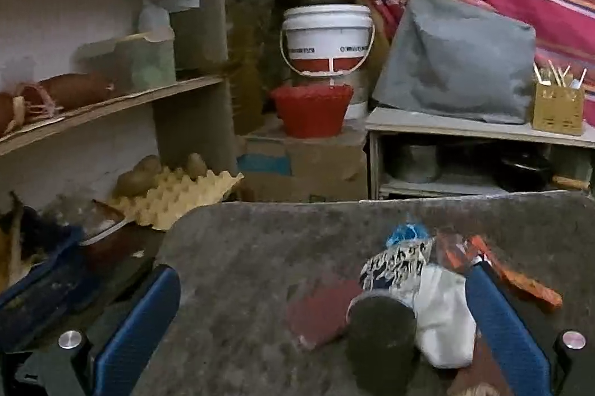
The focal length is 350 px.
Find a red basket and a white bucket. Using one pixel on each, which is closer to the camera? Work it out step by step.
Red basket: at (312, 110), depth: about 89.9 cm
White bucket: at (328, 39), depth: about 101.9 cm
Depths: 89.9 < 101.9
Closer: red basket
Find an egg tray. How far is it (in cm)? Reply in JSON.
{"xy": [178, 194], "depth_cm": 79.4}
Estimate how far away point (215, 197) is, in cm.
78.3
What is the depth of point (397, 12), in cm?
117.2
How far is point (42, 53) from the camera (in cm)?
52.1
